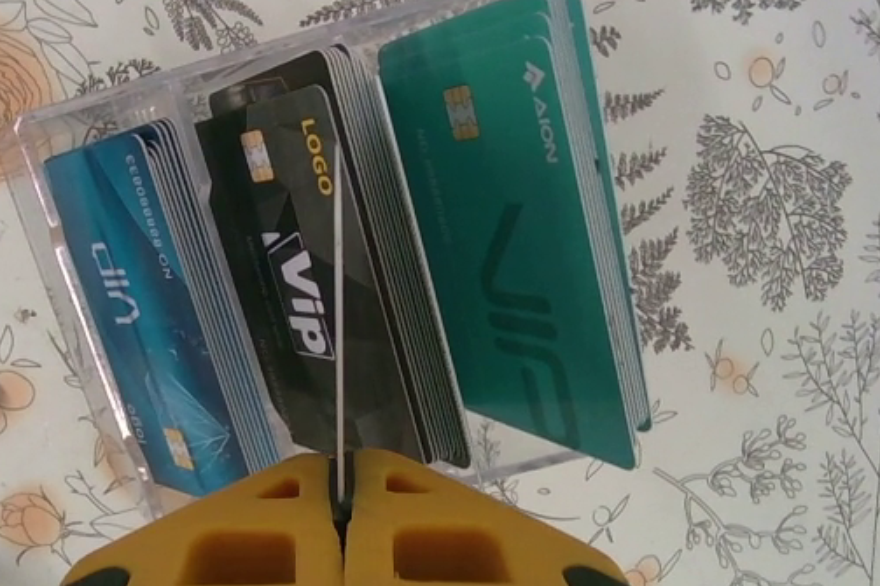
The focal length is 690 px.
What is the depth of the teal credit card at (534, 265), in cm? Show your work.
True size ≈ 9.2 cm
Edge pixels: (469, 13), (583, 452)
Size in pixels = √((583 − 469)² + (452 − 13)²) = 454 px
Distance = focal length × true size / size in pixels = 690 × 9.2 / 454 = 14.0 cm
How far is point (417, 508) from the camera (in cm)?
7.4
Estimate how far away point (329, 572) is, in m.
0.063
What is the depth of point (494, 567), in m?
0.070
